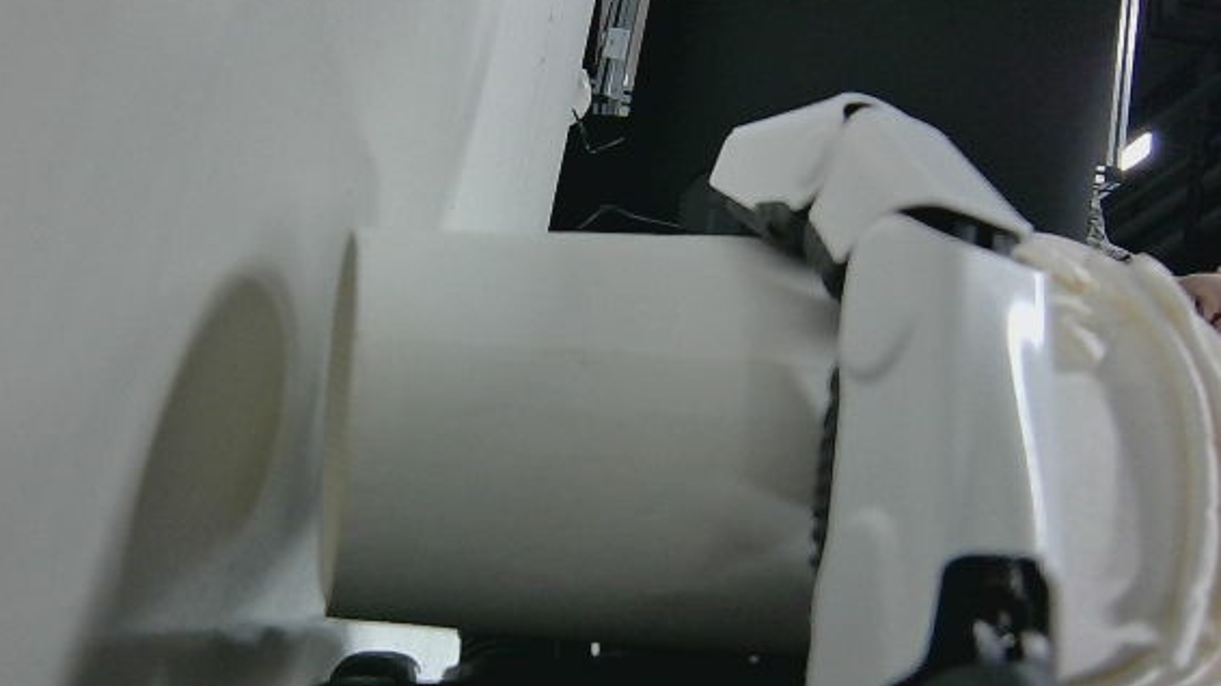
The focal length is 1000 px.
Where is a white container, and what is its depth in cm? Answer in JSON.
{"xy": [570, 419], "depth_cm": 10.7}
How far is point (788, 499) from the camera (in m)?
0.106
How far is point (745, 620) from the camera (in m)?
0.110
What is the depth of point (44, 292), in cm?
8.9
